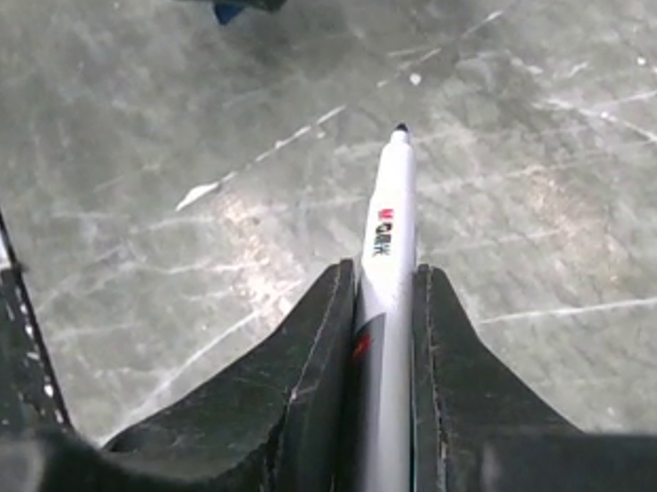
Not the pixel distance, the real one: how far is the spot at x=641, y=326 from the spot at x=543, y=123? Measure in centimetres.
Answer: 11.5cm
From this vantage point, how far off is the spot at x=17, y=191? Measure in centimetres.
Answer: 52.1cm
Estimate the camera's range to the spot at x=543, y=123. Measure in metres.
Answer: 0.424m
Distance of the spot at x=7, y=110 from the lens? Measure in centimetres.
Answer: 54.0cm
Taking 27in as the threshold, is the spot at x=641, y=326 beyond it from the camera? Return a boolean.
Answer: false
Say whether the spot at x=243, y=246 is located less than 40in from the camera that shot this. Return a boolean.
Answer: true
